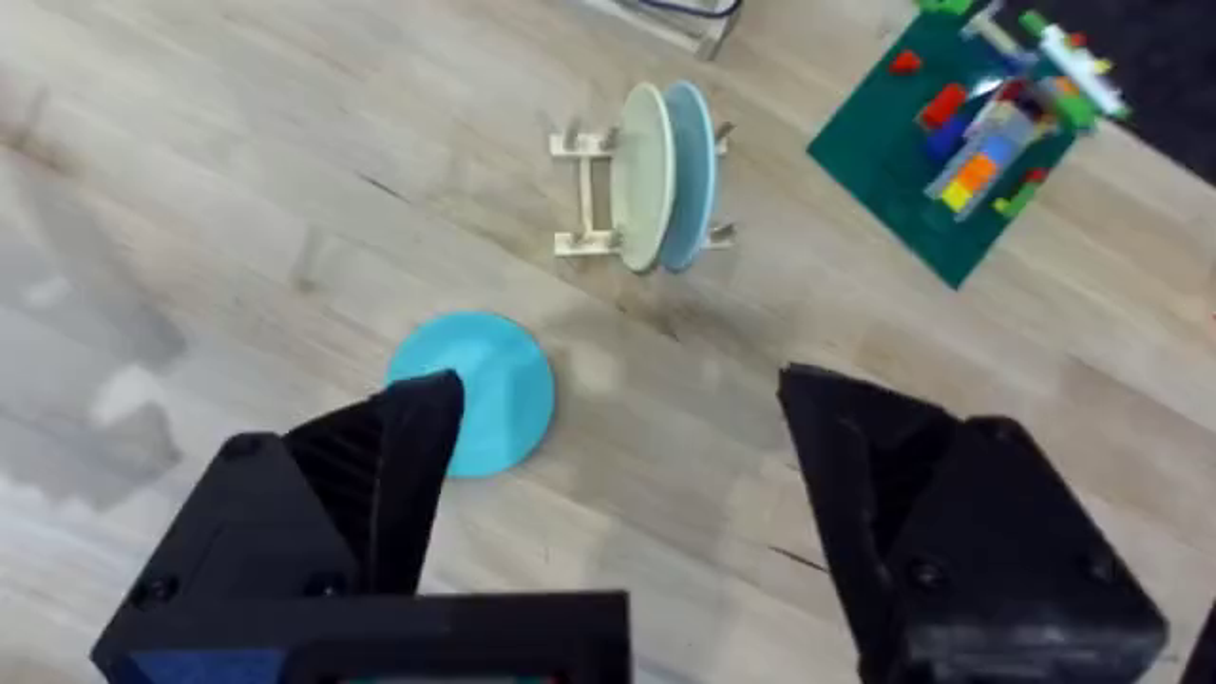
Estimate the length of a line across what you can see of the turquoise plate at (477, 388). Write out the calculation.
Physical size ≈ 11.6 cm
Opposite edges: (433, 320), (526, 459)
Apparent size = √((526 - 433)² + (459 - 320)²) = 167 px
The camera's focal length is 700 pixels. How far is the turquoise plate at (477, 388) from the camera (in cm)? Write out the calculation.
Depth = focal length · physical size / apparent size = 700 · 11.6 / 167 = 48.6 cm
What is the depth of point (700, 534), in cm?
51.1
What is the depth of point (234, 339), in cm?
46.7
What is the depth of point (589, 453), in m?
0.500
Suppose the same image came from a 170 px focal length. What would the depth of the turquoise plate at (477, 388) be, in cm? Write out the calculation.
Depth = focal length · physical size / apparent size = 170 · 11.6 / 167 = 11.8 cm
